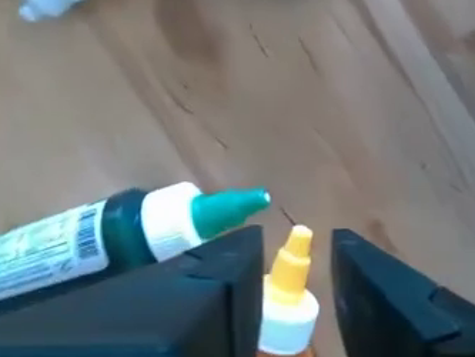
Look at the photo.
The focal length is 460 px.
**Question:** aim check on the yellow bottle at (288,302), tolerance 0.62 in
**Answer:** no

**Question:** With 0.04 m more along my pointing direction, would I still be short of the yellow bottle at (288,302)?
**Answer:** no

